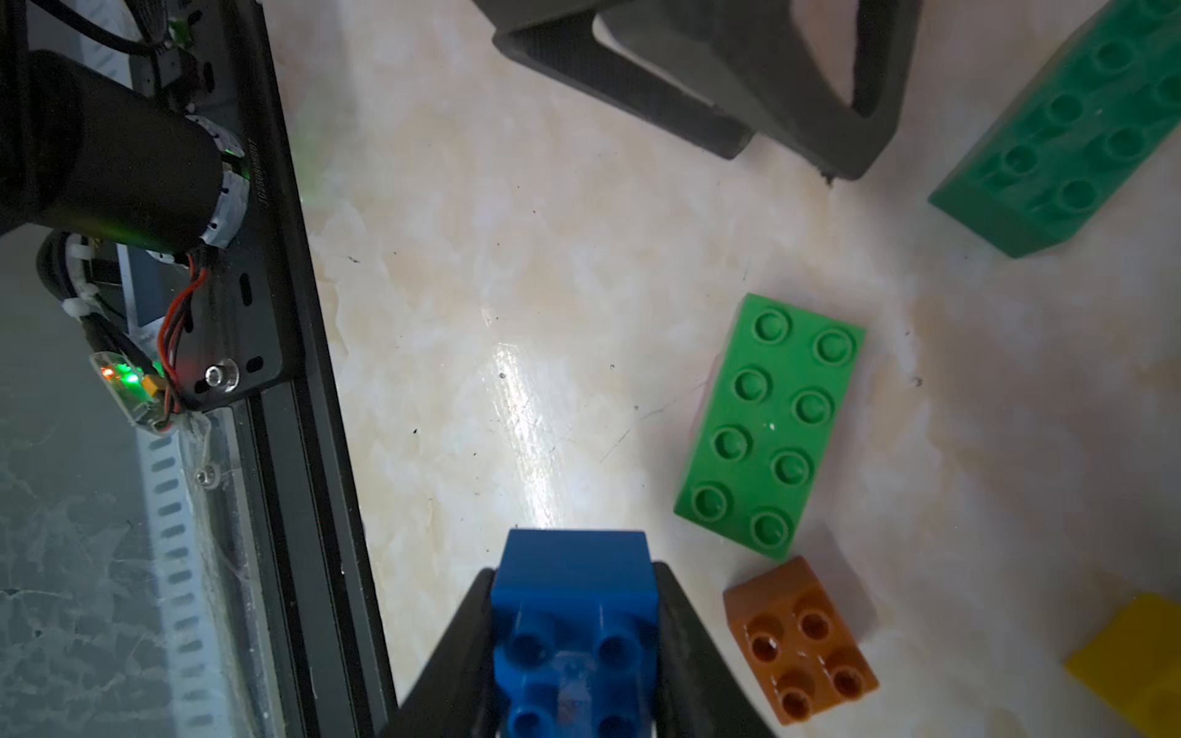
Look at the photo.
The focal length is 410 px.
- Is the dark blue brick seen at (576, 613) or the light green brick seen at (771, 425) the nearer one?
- the dark blue brick
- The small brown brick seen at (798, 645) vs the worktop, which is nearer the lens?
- the small brown brick
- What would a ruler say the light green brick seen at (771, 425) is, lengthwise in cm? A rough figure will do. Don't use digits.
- seven centimetres
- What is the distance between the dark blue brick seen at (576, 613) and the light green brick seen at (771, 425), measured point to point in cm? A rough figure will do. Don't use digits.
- eight centimetres
